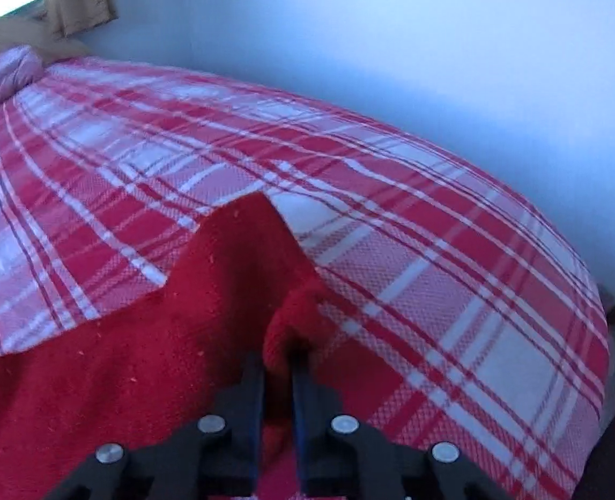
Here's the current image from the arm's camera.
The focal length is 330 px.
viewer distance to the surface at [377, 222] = 0.191m.
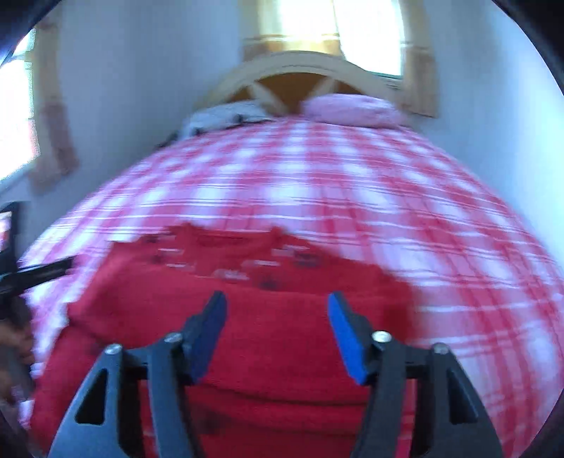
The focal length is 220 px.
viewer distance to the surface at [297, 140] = 0.741m.
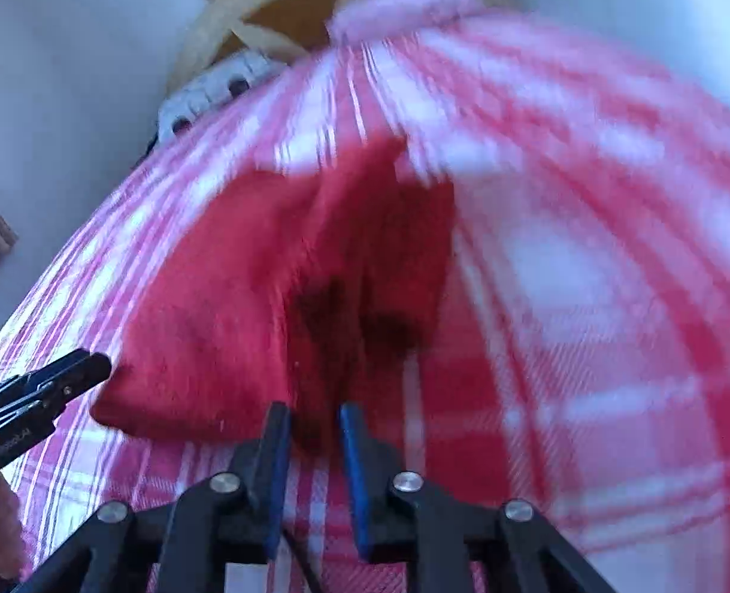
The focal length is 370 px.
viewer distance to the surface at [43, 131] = 1.218m.
